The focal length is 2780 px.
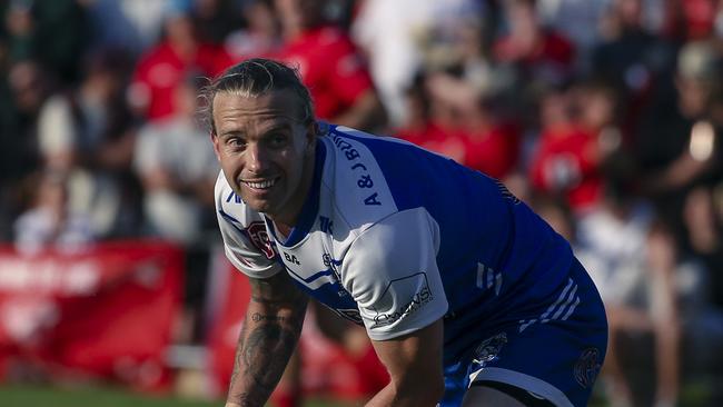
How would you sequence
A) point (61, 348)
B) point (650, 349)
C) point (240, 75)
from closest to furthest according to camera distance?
1. point (240, 75)
2. point (650, 349)
3. point (61, 348)

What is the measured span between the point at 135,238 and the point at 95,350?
4.79 ft

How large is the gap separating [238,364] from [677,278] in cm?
819

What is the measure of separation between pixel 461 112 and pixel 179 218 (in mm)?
2485

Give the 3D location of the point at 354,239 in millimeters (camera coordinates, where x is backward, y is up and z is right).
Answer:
(-8141, -106, -21)

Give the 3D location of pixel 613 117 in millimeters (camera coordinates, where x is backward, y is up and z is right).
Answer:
(-18656, 579, 1693)

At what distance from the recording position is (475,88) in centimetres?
1936

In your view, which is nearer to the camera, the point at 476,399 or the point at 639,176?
the point at 476,399

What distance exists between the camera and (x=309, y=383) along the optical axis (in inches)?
730

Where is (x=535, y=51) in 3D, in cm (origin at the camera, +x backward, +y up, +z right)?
(-2083, 114, 131)

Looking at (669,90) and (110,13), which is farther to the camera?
(110,13)

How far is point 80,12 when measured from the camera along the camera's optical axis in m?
23.4

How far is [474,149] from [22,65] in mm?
5390

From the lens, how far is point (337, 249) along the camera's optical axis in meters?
8.27

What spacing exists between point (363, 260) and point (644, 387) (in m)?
9.08

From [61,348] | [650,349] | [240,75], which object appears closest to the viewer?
[240,75]

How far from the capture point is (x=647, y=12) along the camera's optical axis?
22.4 m

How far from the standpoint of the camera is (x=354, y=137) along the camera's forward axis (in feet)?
29.1

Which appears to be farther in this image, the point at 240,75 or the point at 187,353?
the point at 187,353

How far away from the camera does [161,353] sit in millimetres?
19734

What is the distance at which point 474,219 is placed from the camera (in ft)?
28.9

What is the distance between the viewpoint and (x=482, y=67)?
64.7 feet

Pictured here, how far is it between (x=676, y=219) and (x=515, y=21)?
9.97ft
